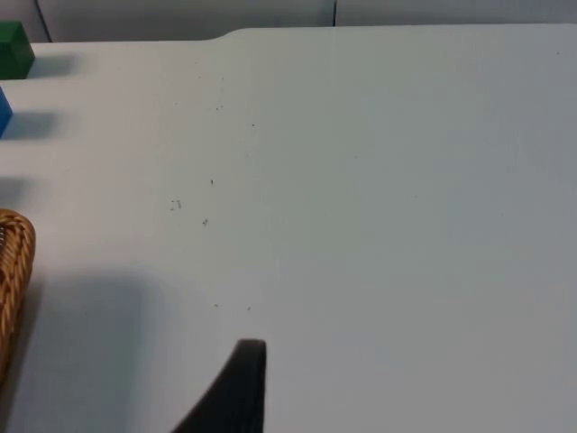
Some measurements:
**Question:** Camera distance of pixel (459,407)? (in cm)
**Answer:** 39.6 cm.

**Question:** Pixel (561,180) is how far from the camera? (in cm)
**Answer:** 54.8 cm.

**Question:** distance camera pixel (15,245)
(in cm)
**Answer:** 41.4 cm.

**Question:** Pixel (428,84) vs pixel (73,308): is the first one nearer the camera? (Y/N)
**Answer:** N.

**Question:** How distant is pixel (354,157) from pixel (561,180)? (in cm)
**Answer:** 20.4 cm.

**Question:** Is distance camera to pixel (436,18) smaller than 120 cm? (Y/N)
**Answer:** Y.

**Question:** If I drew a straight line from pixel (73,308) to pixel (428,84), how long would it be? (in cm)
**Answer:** 46.7 cm.

